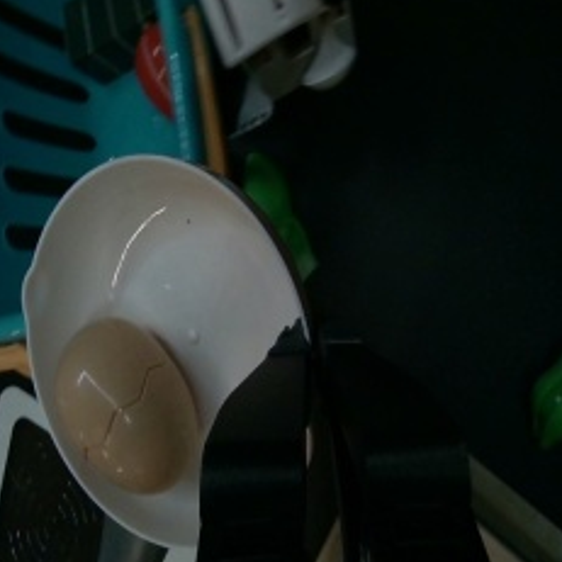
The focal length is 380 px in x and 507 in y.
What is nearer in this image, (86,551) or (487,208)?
(487,208)

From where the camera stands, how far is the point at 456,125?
245 mm

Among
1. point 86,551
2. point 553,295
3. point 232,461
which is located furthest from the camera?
point 86,551

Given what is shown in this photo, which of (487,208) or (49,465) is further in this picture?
(49,465)

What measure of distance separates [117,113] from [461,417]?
1.044 feet

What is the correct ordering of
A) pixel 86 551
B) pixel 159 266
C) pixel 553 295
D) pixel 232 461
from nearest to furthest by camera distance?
pixel 232 461 < pixel 159 266 < pixel 553 295 < pixel 86 551

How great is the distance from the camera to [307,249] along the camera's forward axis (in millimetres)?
267

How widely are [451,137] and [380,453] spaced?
21.9 centimetres

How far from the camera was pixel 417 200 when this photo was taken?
253 mm

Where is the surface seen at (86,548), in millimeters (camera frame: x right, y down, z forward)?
(-171, 176, 336)

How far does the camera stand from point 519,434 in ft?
0.774

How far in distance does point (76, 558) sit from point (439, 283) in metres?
0.351

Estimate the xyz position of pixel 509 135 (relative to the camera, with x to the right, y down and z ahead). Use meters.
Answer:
(0.144, -0.069, 0.235)

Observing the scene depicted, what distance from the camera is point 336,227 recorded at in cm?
26.9

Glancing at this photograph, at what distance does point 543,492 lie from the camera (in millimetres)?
232

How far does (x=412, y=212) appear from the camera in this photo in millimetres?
254

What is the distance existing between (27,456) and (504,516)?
0.397 m

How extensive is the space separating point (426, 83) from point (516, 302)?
121mm

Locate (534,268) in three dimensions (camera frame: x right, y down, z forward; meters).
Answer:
(0.158, -0.006, 0.232)

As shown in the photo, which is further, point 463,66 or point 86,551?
point 86,551

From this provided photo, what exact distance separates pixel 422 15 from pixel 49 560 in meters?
0.454

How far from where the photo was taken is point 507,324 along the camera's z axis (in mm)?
237

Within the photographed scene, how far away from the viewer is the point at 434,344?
251 mm
